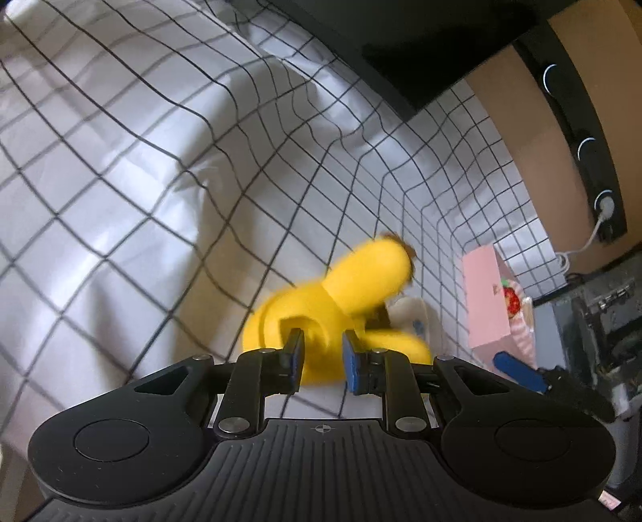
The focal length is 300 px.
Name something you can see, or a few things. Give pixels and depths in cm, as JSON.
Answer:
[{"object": "open pink box", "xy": [486, 297], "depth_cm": 43.4}, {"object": "yellow banana-shaped plush toy", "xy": [353, 289], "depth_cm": 14.1}, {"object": "round cream soft cushion", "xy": [409, 311], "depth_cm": 24.9}]

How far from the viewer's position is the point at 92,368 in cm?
10.1

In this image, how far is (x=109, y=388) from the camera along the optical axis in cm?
10.3

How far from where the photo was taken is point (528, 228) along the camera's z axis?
1.677ft

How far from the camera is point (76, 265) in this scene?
0.387ft

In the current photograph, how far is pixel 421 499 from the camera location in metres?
0.036

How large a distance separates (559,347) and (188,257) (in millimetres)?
669

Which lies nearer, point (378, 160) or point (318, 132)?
point (318, 132)

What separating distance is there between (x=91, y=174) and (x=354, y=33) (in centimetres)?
30.3

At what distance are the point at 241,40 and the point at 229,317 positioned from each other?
265mm

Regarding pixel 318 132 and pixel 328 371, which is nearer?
pixel 328 371

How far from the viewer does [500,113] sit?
15.86 inches

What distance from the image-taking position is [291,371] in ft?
0.308

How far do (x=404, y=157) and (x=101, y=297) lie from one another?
16.33 inches

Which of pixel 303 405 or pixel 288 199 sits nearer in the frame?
pixel 303 405

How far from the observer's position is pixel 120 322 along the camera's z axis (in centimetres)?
12.0

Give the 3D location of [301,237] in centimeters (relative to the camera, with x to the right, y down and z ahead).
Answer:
(-1.7, -2.2, 25.5)

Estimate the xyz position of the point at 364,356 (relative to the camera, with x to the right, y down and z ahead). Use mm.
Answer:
(15, 33, 100)
